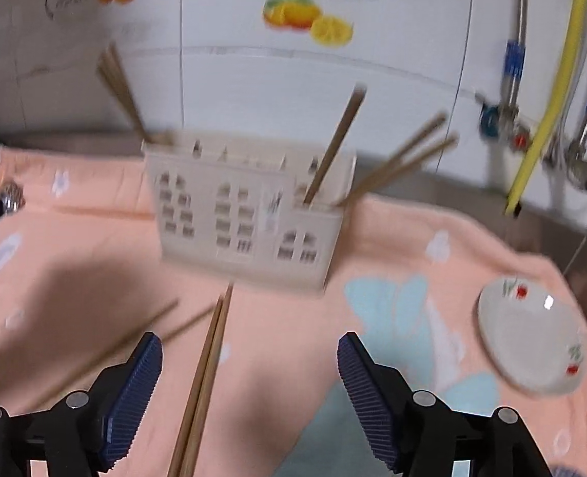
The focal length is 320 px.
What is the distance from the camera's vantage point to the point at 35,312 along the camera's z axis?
0.811ft

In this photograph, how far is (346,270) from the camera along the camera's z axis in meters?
0.372

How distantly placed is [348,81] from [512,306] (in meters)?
0.342

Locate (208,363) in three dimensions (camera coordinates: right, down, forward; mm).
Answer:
(-71, 107, 250)

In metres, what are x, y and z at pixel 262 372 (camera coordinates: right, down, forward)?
(-0.024, 0.115, 0.253)

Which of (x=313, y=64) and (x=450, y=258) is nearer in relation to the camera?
(x=313, y=64)

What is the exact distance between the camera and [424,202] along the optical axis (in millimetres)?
366

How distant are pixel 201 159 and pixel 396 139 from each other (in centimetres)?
23.2

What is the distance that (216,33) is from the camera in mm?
302

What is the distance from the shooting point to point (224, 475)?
0.175 metres

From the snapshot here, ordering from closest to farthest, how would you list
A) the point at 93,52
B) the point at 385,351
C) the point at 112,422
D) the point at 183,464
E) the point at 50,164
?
1. the point at 112,422
2. the point at 183,464
3. the point at 385,351
4. the point at 93,52
5. the point at 50,164

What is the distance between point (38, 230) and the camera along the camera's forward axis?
354mm

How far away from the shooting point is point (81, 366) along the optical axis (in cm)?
21.7

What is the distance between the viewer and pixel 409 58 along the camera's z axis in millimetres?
295

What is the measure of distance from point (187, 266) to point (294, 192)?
0.157 meters

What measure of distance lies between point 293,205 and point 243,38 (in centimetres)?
20.9

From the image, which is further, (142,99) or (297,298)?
(142,99)
